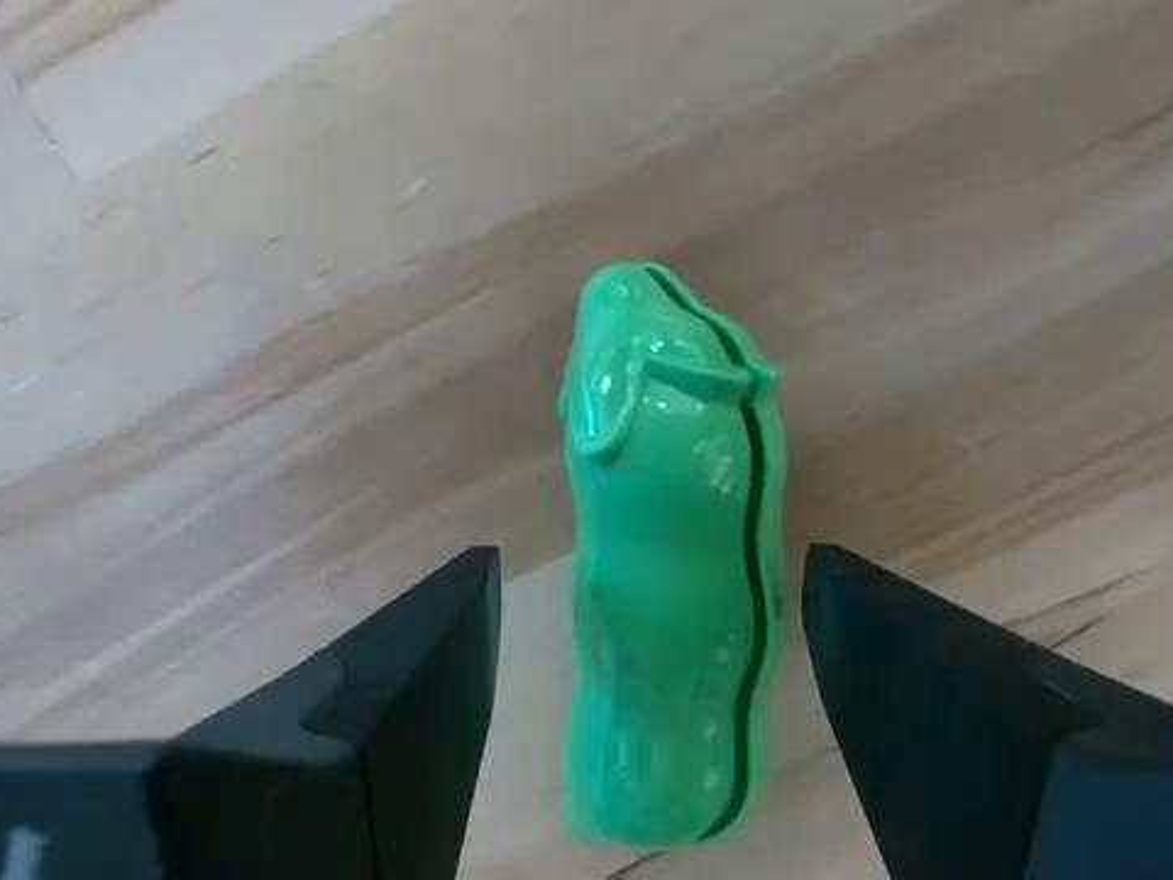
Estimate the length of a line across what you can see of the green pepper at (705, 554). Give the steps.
Real span ≈ 2.9 cm
Endpoints: (574, 556), (782, 554)
Span in the image = √((782 - 574)² + (556 - 554)²) = 208 px
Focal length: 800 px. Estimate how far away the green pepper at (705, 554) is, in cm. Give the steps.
Distance = focal length × real span / span in the image = 800 × 2.9 / 208 = 11.2 cm
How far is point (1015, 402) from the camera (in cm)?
12.5
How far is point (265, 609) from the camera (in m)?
0.14
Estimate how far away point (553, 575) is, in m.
0.13
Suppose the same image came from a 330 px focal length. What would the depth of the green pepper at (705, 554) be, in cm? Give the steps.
Distance = focal length × real span / span in the image = 330 × 2.9 / 208 = 4.6 cm
